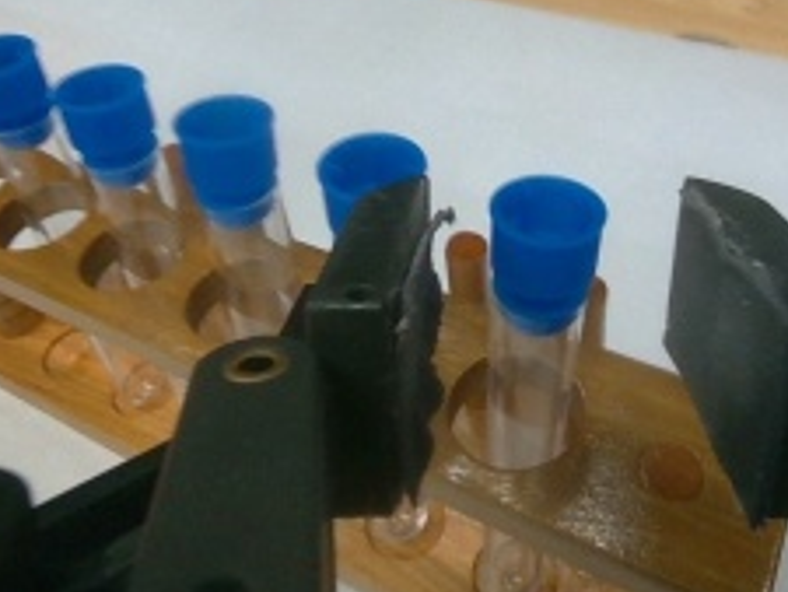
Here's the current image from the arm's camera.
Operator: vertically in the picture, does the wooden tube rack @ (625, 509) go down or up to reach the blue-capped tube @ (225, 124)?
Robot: up
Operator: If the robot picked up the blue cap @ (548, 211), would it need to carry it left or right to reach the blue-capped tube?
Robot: left
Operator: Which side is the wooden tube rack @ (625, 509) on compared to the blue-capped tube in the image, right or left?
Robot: right
